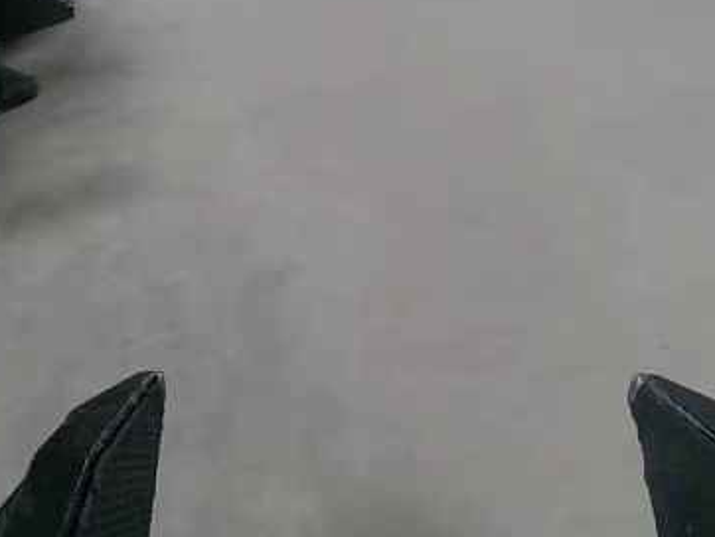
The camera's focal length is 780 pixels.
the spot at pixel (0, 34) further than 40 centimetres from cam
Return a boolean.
False

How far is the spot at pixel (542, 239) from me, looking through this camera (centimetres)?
20.5 centimetres

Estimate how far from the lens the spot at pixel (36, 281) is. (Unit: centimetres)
21.4 centimetres

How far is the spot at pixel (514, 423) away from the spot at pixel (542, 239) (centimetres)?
5.6 centimetres

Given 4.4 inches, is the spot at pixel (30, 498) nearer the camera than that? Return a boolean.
True

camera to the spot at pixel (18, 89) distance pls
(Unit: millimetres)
208 millimetres

